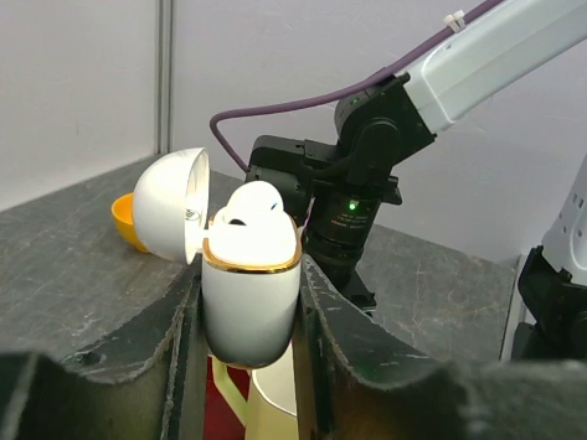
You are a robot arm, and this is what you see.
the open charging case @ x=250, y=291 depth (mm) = 103
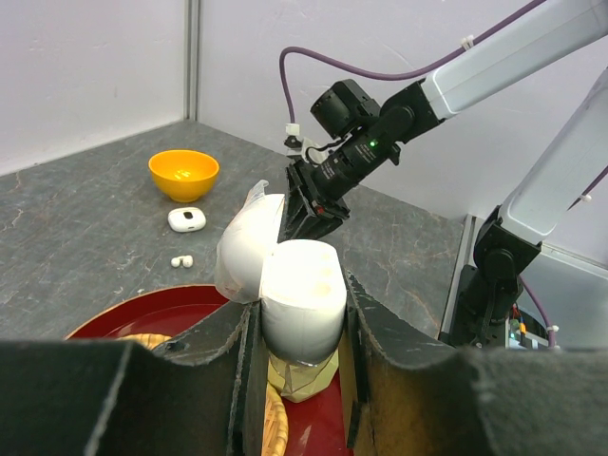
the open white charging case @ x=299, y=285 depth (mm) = 104
